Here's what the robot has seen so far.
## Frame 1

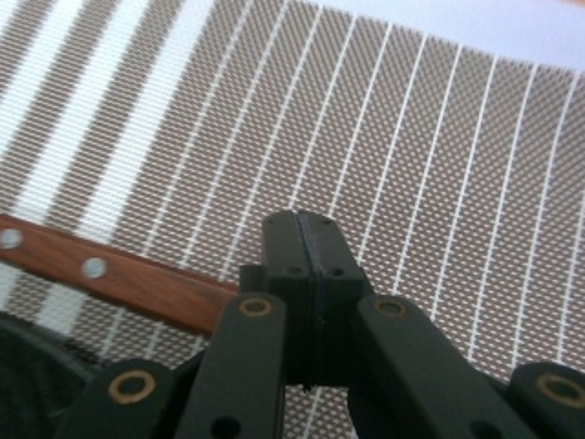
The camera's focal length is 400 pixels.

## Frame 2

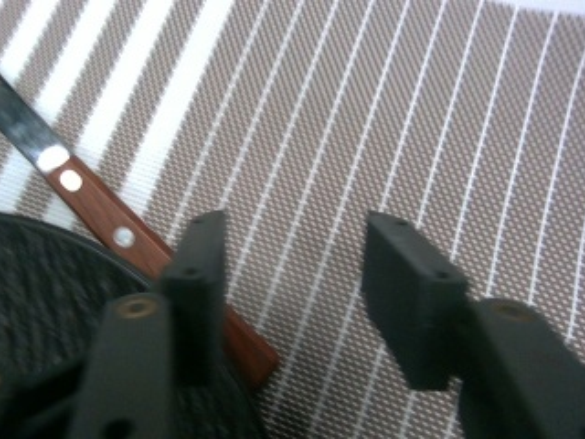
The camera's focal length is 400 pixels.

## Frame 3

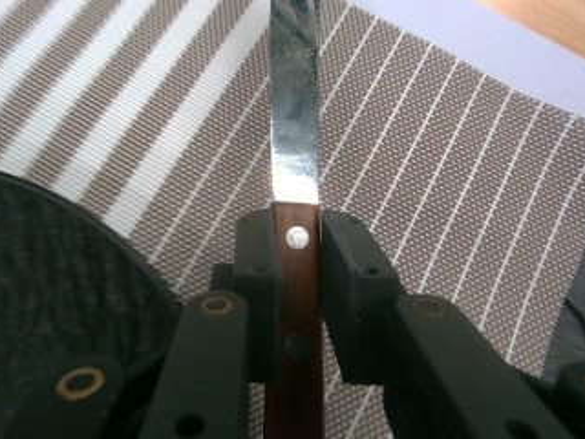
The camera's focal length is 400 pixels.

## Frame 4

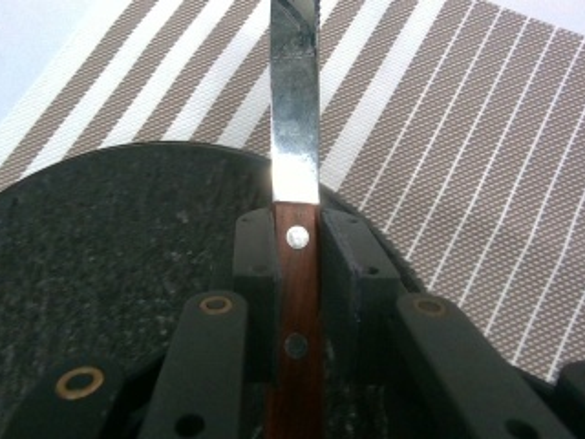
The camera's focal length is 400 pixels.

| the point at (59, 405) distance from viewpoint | 5.0 centimetres |
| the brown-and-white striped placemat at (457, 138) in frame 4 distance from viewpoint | 17.9 centimetres |
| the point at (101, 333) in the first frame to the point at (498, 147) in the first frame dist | 14.1 centimetres |
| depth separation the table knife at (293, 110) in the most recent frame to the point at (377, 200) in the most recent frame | 6.3 centimetres |
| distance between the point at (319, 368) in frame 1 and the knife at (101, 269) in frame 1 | 6.8 centimetres |
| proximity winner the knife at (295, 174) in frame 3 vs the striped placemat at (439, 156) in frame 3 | the knife |
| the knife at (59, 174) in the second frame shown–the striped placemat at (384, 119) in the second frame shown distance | 11.4 centimetres |
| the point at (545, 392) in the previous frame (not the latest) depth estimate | 6.3 centimetres |
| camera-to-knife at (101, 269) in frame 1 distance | 10.9 centimetres |
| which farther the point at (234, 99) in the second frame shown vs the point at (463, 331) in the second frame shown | the point at (234, 99) in the second frame shown |
